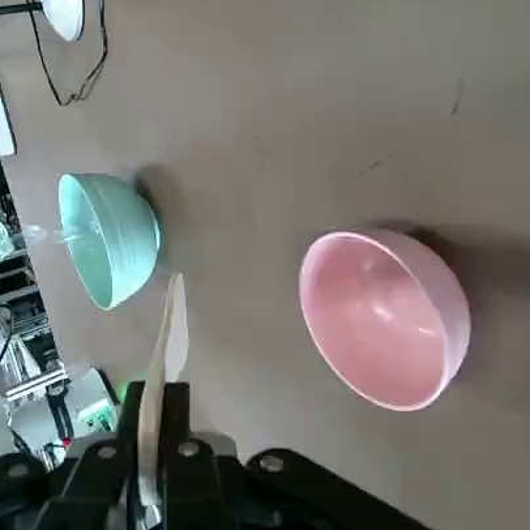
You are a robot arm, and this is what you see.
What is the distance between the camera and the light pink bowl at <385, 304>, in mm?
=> Around 362 millimeters.
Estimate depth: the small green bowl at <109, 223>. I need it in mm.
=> Estimated at 625 millimeters.
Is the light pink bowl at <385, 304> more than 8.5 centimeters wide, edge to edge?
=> yes
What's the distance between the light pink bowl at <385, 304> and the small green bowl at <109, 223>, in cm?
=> Approximately 36.2 centimeters.
